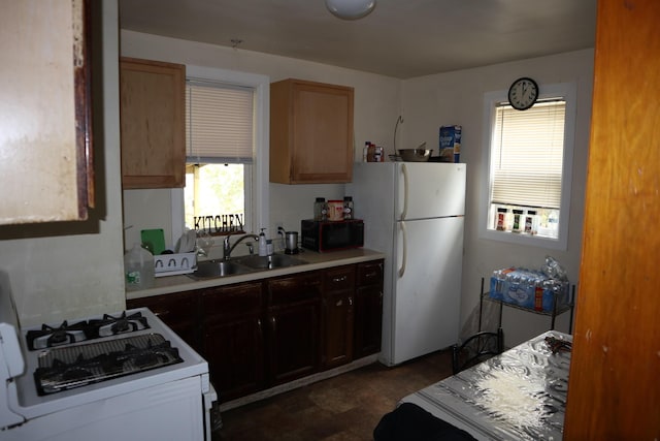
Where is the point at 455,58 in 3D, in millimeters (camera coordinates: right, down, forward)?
(996, -1287, 3625)

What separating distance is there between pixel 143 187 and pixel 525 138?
2.91 m

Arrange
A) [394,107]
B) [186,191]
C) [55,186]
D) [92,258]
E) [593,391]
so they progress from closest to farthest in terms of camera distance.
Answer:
[55,186]
[593,391]
[92,258]
[186,191]
[394,107]

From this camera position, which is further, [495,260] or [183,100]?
[495,260]

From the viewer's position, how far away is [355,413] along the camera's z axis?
121 inches

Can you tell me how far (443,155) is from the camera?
13.5 feet

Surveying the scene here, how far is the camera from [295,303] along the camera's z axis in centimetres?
326

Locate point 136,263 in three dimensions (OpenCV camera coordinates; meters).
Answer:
(-1.16, 0.26, 2.74)

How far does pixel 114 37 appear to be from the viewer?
200cm

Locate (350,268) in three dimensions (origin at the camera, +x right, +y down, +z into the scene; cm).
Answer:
(16, 37, 356)

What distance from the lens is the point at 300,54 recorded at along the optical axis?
3.59 m

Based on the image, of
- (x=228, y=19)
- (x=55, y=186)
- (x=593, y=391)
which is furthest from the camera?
(x=228, y=19)

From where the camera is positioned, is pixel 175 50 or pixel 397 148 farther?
pixel 397 148

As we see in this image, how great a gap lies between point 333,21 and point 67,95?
237 cm

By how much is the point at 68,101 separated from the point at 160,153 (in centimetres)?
237

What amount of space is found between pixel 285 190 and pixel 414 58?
1.48m

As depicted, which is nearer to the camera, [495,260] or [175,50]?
[175,50]

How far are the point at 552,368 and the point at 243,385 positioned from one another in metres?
1.92

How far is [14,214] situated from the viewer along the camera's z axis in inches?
23.0

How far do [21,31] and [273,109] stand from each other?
311 cm

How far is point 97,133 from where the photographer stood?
6.45ft

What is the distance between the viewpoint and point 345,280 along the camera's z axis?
354cm

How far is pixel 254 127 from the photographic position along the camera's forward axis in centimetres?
362
